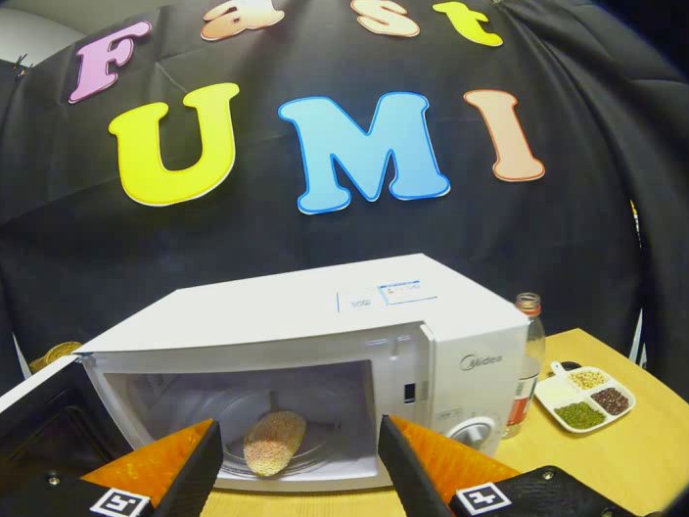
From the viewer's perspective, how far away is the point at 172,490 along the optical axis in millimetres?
61

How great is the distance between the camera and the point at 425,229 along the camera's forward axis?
2.199 ft

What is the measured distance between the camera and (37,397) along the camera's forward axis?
13.1 centimetres

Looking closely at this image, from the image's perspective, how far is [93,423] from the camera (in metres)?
0.184

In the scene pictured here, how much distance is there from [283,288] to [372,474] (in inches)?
10.49

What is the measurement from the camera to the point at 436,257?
67.8 cm

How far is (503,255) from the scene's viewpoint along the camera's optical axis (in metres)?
0.678

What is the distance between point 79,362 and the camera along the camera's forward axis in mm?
197

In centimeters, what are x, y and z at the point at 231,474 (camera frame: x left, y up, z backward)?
(11.4, -26.4, -24.7)

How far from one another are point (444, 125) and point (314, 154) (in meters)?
0.317

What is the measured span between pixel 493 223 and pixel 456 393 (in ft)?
1.920

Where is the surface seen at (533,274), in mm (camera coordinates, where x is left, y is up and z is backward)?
(-474, -29, -678)

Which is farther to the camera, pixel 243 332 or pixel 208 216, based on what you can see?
pixel 208 216

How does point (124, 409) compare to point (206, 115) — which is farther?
point (206, 115)

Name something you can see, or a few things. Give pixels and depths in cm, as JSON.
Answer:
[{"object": "bottle", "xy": [531, 352], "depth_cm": 29.8}, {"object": "white microwave", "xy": [295, 311], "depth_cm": 27.4}]

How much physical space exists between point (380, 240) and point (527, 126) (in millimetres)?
549

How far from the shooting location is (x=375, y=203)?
658 mm
